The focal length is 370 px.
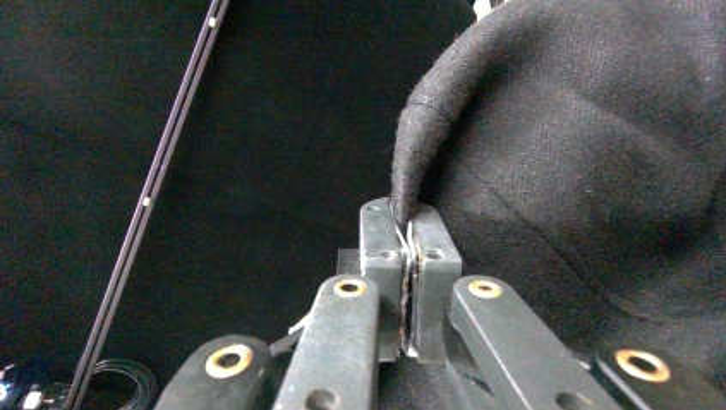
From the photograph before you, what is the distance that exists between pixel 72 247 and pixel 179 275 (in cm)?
28.7

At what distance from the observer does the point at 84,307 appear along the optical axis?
3.574 feet

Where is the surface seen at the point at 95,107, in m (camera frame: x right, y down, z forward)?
(-0.700, -0.256, 0.970)

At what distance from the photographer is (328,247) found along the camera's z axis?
4.311ft

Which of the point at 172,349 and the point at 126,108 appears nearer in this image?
the point at 126,108

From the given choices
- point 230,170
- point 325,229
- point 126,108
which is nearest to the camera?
point 126,108

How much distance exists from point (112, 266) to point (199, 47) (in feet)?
2.23

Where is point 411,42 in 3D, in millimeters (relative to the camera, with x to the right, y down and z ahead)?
(159, -538, 1228)

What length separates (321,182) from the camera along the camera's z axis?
1.25 metres

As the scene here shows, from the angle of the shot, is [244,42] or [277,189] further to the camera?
[277,189]

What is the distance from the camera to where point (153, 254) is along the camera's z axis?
44.08 inches

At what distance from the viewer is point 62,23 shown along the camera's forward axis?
2.972 feet

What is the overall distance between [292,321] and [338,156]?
2.009 feet

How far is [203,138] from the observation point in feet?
3.56

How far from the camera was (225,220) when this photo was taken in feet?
3.83

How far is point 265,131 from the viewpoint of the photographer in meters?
1.14

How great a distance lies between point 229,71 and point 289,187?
0.39 m

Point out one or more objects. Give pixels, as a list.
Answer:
- hat brim (411, 170)
